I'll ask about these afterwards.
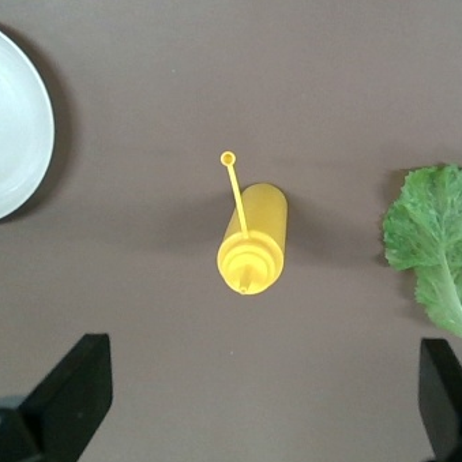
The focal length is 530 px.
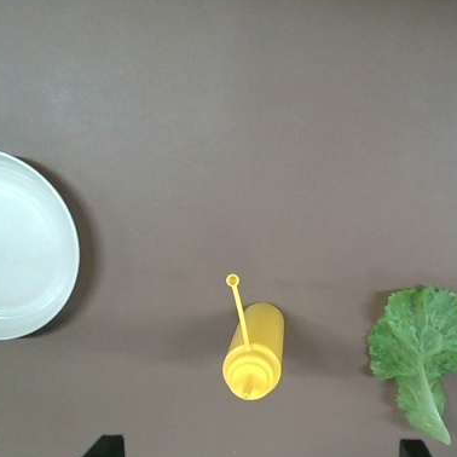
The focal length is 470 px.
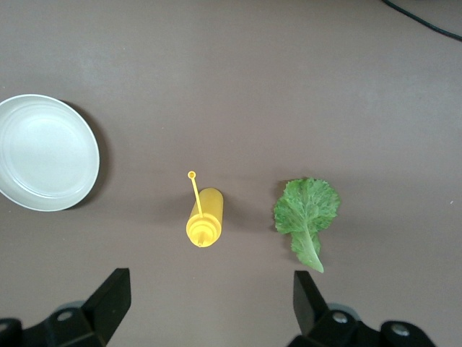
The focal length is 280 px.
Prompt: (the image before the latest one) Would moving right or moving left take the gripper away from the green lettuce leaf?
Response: left

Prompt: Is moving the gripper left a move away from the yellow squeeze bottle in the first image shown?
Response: no

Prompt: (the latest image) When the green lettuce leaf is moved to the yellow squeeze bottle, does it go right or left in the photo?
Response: left

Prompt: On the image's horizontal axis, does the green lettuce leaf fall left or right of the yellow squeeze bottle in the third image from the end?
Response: right

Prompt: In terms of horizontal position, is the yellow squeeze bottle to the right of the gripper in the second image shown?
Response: no

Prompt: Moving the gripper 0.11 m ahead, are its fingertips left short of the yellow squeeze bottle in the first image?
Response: yes

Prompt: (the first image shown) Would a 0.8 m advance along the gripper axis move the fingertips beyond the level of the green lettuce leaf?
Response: yes

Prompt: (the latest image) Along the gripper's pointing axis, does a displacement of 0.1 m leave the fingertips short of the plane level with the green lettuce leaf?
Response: yes

